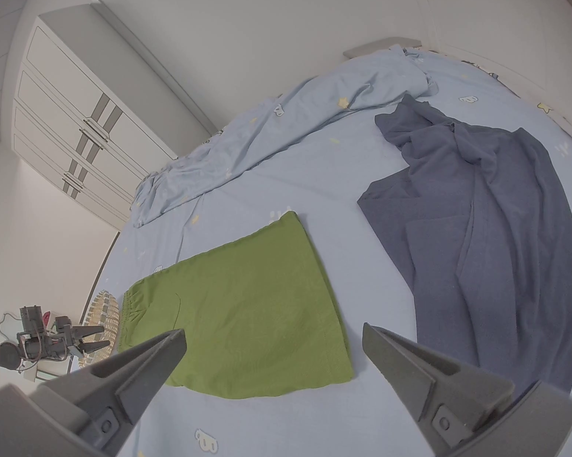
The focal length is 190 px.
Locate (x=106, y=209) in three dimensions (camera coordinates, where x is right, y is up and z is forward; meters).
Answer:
(-1.894, 0.223, 1.508)

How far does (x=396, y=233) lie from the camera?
237 mm

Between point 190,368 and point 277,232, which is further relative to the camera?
point 277,232

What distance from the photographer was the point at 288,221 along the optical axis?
33.6 centimetres

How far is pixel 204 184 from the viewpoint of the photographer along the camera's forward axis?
605 mm

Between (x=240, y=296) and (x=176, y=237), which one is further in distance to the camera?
(x=176, y=237)

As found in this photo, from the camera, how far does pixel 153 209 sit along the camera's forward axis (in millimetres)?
740

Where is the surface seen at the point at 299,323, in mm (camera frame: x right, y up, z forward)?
(19, -119, 224)

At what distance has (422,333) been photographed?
0.16m

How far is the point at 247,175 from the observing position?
522 mm

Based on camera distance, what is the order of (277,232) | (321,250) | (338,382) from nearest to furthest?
(338,382) < (321,250) < (277,232)

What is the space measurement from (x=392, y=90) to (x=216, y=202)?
1.855 feet

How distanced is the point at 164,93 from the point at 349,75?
136.2 cm

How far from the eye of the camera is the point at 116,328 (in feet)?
1.27

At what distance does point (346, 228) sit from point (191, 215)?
473 mm

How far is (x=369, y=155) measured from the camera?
1.142 feet

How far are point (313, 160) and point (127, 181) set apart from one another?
1.61 meters

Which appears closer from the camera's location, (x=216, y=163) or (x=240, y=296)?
(x=240, y=296)

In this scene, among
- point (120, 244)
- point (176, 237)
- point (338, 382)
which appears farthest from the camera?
point (120, 244)

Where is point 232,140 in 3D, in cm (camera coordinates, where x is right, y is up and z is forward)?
(-18.0, 30.3, 60.8)

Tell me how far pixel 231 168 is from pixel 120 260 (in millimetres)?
759

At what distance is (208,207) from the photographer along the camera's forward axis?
20.80 inches

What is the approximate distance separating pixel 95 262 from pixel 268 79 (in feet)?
12.34
